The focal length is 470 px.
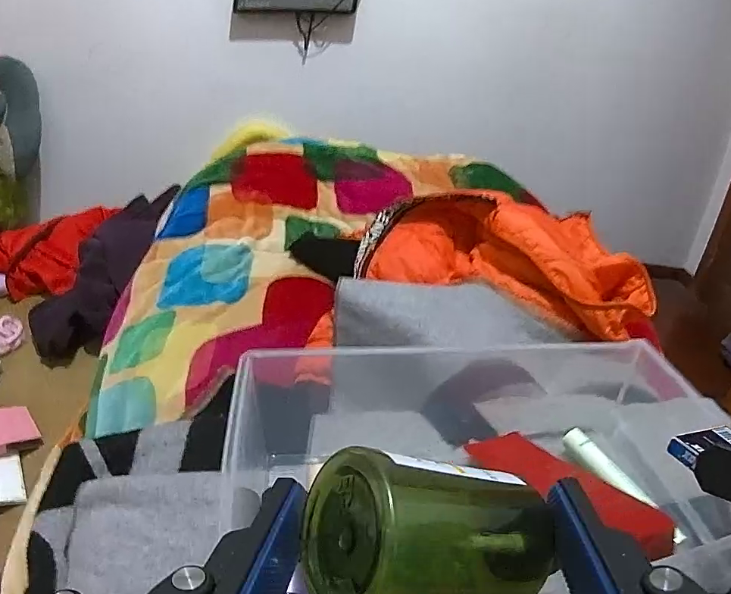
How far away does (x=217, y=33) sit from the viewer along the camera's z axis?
1370mm

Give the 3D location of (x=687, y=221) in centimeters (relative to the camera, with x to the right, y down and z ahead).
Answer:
(165.1, -46.3, 199.8)

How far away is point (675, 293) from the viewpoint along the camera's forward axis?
6.708ft

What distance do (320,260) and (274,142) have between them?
354 millimetres

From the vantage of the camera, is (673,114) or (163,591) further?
(673,114)

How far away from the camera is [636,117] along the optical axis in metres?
1.68

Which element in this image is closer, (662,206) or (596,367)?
(596,367)

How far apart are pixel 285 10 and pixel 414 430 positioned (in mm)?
1507

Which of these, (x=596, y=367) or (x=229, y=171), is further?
(x=229, y=171)

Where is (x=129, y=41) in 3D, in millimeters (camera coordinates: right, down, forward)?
(-848, -922, 1309)

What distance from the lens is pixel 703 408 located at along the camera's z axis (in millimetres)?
209

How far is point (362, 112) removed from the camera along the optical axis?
1.61 m

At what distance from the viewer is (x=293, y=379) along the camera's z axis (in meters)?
0.25

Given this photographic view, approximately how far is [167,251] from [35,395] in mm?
340

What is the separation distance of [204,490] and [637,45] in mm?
2096

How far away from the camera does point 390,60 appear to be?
1512 millimetres

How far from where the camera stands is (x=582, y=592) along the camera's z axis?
0.231 feet
